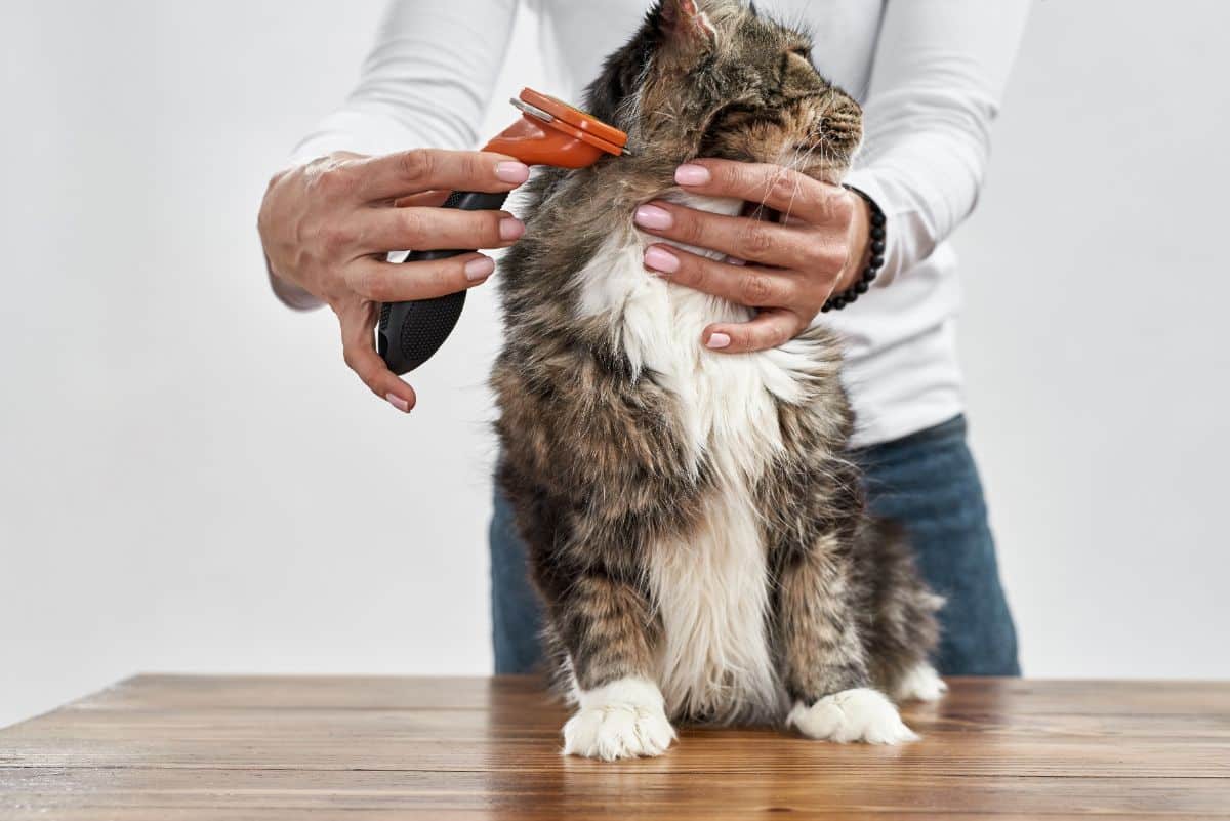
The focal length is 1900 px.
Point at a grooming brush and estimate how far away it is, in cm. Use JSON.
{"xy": [531, 148], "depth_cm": 94.8}
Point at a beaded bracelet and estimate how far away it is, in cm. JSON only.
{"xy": [871, 263], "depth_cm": 108.5}
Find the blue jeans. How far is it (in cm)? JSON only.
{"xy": [893, 494], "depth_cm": 127.5}
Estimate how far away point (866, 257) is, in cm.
108.2
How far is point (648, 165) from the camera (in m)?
1.000
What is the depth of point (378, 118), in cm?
121.0
